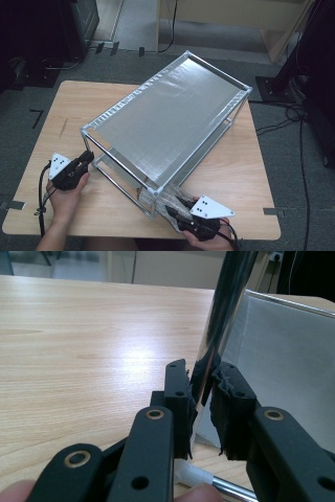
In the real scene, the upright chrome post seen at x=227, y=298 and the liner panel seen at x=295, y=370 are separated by 230 millimeters, point to point.
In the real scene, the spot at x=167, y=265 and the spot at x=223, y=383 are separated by 1573 millimeters, point to point.
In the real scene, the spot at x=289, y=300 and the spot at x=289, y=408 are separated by 422 millimeters, point to point.
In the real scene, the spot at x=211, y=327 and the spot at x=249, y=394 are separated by 28 millimeters, point to point.
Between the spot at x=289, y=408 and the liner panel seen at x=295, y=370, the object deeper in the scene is the liner panel seen at x=295, y=370.
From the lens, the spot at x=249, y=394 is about 77 millimeters away.
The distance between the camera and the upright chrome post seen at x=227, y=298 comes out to 76 millimeters.
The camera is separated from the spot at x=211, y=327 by 84 millimeters.
